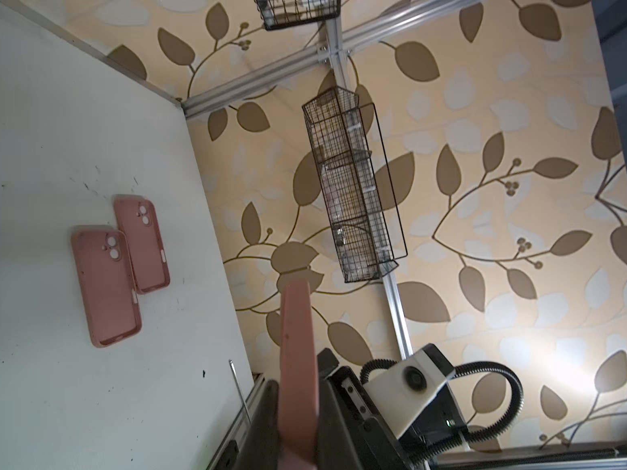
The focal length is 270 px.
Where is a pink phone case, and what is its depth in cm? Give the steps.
Position in the image: (101, 251)
Opposite edges: (81, 290), (133, 280)
Apparent size = sqrt((133 - 81)**2 + (290 - 280)**2) = 53 px
Real size ~ 7.4 cm
Depth = focal length * real size / apparent size = 270 * 7.4 / 53 = 37.7 cm
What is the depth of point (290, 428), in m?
0.068
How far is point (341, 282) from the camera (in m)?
0.723
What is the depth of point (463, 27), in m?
0.612
